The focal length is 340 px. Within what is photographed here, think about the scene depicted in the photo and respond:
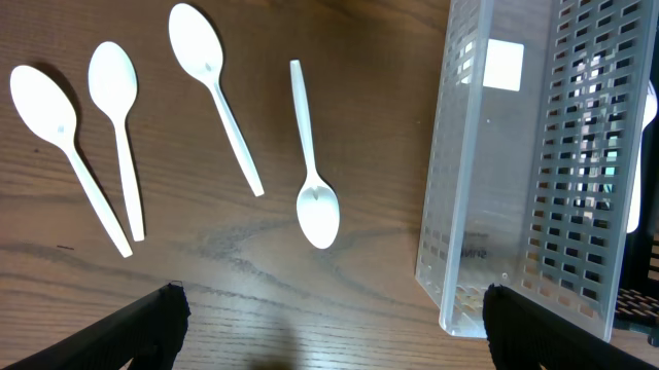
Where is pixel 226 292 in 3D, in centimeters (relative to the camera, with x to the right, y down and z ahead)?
(-9.5, 9.5, 29.7)

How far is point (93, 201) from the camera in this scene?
0.278 metres

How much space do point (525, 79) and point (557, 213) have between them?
131 mm

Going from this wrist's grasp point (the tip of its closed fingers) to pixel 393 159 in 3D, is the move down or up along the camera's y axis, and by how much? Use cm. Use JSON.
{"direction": "up", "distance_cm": 5.8}

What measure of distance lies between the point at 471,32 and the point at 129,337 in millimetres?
276

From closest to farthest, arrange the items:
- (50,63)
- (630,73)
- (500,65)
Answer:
(630,73), (50,63), (500,65)

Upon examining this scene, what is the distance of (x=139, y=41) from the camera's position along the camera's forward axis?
0.913 feet

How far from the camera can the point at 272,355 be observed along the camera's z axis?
11.99 inches

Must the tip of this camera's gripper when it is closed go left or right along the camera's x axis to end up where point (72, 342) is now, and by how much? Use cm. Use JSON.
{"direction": "left", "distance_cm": 4.8}

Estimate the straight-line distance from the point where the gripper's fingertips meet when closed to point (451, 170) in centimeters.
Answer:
18.5

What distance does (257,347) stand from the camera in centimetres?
30.3

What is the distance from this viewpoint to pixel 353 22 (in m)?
0.300

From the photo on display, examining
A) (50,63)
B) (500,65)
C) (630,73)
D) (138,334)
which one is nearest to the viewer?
(138,334)

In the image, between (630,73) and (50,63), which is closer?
(630,73)

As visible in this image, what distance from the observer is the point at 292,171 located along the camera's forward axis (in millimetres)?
300

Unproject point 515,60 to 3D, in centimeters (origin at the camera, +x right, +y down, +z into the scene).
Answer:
(17.6, -12.1, 31.9)

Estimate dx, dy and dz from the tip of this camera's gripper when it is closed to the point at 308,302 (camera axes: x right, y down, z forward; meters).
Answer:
(-0.021, 0.074, 0.211)

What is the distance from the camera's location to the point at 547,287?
0.290 meters

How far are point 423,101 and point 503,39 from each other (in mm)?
99

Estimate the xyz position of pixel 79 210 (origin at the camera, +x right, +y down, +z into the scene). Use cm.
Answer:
(-21.3, 2.1, 27.9)

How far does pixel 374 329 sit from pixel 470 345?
0.329 feet

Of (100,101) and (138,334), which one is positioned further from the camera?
(100,101)

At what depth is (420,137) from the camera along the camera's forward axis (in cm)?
31.3

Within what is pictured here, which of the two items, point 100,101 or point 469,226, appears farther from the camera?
point 469,226

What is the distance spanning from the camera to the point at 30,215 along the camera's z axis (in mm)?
274

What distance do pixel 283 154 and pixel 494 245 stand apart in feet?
0.725

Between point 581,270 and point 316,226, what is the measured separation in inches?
8.51
